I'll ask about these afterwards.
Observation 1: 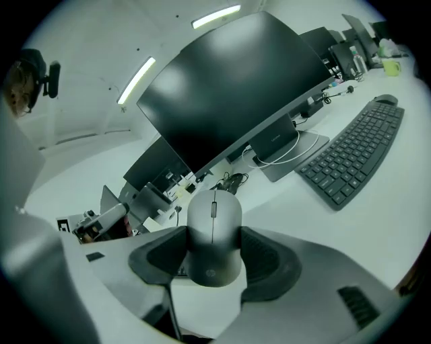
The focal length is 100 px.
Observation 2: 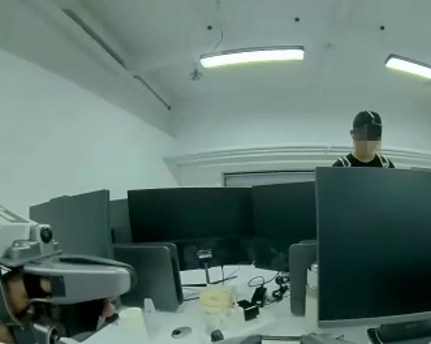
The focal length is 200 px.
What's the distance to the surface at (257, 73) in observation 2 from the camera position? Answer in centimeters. Approximately 301.6 centimeters.
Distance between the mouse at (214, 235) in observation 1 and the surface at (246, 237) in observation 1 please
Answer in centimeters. Approximately 3.3 centimeters.
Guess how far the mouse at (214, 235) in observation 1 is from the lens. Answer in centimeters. Approximately 9.5 centimeters.
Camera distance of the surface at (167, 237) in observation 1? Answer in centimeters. Approximately 7.1 centimeters.
